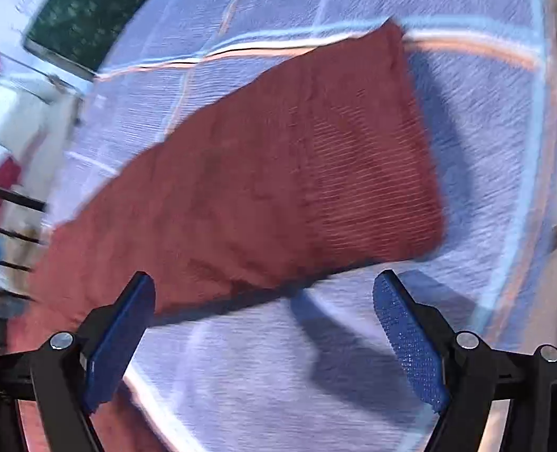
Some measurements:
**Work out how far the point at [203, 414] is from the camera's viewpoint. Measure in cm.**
18.9 cm

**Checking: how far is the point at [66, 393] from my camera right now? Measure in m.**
0.055 m

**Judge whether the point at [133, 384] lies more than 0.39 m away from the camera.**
no

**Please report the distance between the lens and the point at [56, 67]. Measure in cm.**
189.1 cm

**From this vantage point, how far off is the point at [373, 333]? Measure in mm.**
142 mm

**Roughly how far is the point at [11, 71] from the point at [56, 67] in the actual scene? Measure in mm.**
704 mm

